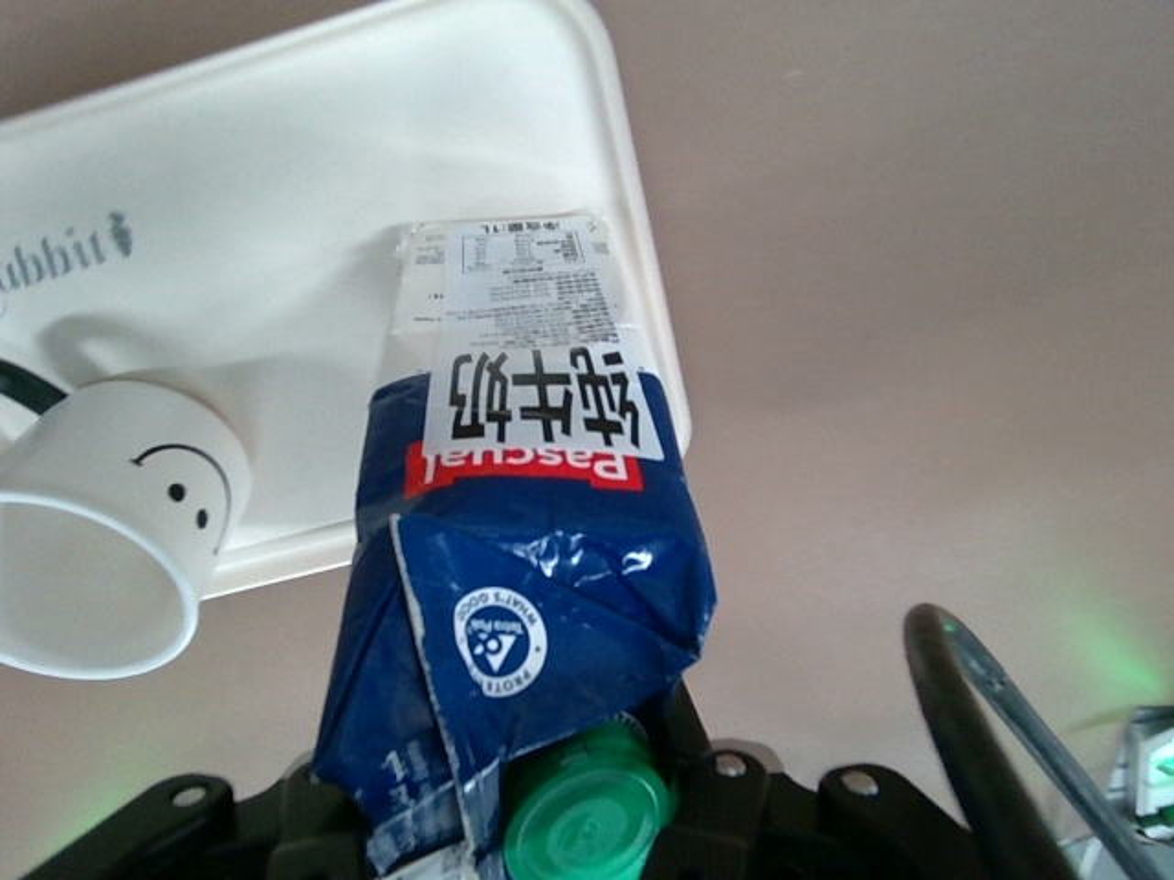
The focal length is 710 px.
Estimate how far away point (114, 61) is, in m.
0.239
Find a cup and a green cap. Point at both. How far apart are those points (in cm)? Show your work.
Cup: pixel (123, 484), depth ≈ 25.1 cm
Green cap: pixel (589, 816), depth ≈ 11.5 cm
Difference in the image plane ≈ 17.3 cm
Depth difference = 25.1 - 11.5 = 13.6 cm
Straight-line distance = √(difference in the image plane² + depth difference²) = √(17.3² + 13.6²) = 22.0 cm
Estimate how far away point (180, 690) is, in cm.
41.7
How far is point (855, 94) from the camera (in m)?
0.262
